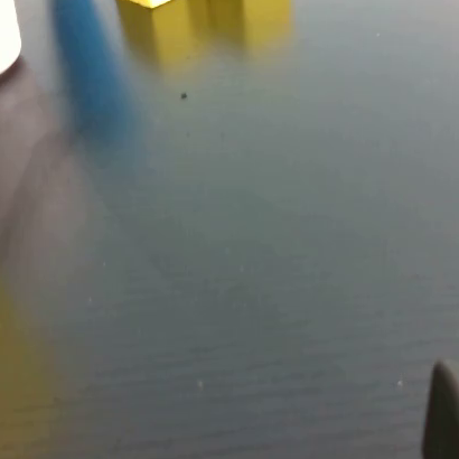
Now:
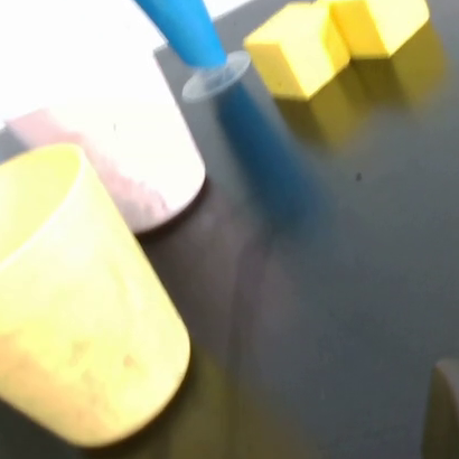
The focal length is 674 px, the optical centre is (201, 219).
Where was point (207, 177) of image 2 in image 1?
[21, 57]
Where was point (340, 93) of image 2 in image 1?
[186, 13]
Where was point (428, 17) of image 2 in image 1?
out of view
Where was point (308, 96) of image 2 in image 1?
[152, 4]
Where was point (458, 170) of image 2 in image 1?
[279, 114]
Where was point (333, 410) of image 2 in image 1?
[95, 316]
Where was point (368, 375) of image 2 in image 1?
[142, 288]
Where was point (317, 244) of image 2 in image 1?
[123, 152]
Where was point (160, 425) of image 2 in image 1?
out of view
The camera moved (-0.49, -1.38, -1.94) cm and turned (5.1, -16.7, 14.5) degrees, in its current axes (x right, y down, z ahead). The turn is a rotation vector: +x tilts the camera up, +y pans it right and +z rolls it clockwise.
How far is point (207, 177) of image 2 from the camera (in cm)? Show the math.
Same point in image 1: (21, 57)
Lens distortion: small
Corrected for the turn = (21, 57) rotated by (-5.1, 16.7, -14.5) degrees = (196, 147)
Shift in y = 147 - 177 = -30 px
Pixels from centre = 147 - 219 = -72 px
Depth = (focal length * move down - pixels from centre * move ahead) / shift = (674 * (-1.38) - (-72) * (-1.94)) / (-30) = (-930.12 - 139.68) / (-30) = -1069.8 / (-30) = 35.7 cm
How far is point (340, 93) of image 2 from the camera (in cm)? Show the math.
Same point in image 1: (186, 13)
Lens distortion: small
Corrected for the turn = (186, 13) rotated by (-5.1, 16.7, -14.5) degrees = (338, 58)
Shift in y = 58 - 93 = -35 px
Pixels from centre = 58 - 219 = -161 px
Depth = (focal length * move down - pixels from centre * move ahead) / shift = (674 * (-1.38) - (-161) * (-1.94)) / (-35) = (-930.12 - 312.34) / (-35) = -1242.46 / (-35) = 35.5 cm
